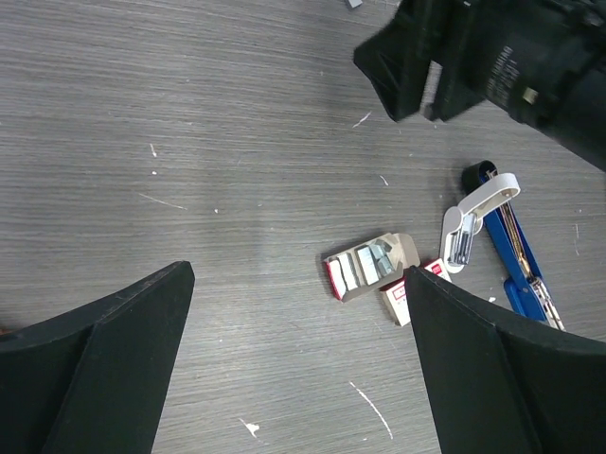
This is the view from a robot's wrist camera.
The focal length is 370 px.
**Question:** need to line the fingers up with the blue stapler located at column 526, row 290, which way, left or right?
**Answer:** right

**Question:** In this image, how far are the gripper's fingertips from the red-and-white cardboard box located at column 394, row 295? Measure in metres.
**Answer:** approx. 0.217 metres

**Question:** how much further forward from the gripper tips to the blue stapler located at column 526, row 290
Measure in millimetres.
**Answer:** approx. 115 millimetres

